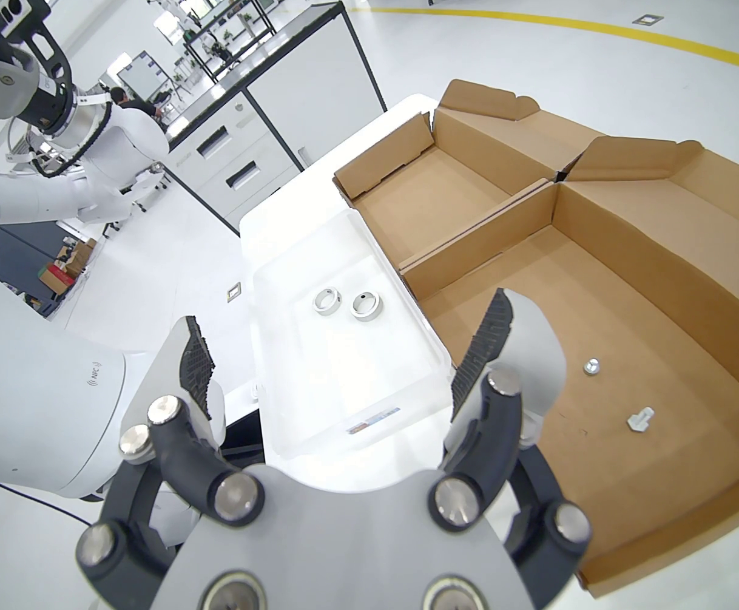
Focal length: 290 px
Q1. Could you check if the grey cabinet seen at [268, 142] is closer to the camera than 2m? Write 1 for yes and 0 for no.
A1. 1

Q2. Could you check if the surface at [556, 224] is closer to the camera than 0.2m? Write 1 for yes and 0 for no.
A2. 0

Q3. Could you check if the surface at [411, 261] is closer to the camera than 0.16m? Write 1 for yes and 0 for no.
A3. 0

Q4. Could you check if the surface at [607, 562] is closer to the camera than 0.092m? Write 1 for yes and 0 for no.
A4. 0

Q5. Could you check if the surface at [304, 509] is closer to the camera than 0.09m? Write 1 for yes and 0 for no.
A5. 1

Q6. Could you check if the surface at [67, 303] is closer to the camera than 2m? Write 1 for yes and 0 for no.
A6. 0

